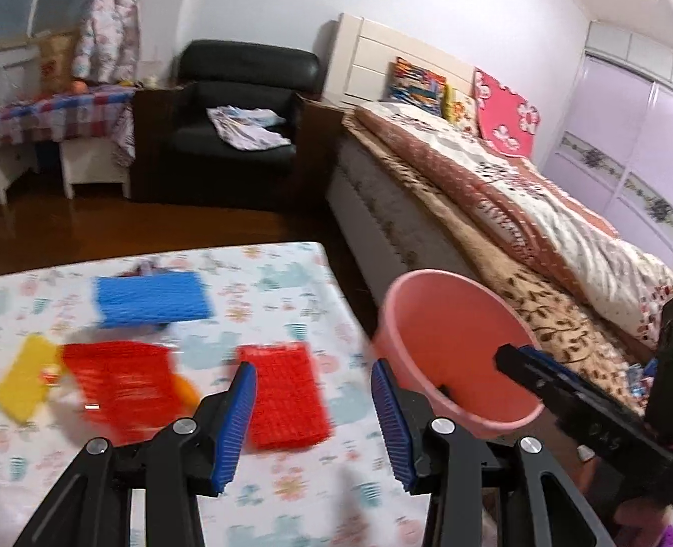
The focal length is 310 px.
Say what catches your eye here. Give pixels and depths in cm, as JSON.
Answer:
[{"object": "table", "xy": [263, 510], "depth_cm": 15.8}]

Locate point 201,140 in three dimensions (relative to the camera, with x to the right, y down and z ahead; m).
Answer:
(-0.541, -0.552, 1.093)

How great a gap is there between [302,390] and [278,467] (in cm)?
6.3

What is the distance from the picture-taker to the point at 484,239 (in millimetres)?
607

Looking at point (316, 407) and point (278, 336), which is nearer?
point (316, 407)

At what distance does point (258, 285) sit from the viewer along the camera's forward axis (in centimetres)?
32.6

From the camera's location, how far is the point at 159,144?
1.05 meters

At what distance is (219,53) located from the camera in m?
1.28

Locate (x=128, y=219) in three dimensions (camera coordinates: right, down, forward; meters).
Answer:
(-0.889, -0.247, 1.096)

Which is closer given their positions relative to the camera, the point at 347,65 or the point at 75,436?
the point at 75,436

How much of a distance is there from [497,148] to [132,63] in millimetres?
2307

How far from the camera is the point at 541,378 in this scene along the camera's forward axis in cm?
14.2

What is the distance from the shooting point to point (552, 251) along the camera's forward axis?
1.692 ft

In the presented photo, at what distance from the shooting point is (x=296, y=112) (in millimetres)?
1287

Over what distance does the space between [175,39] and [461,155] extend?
1632 millimetres

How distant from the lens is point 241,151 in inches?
45.01

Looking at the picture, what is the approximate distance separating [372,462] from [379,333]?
0.13 meters

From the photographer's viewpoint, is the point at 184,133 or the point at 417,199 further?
the point at 184,133
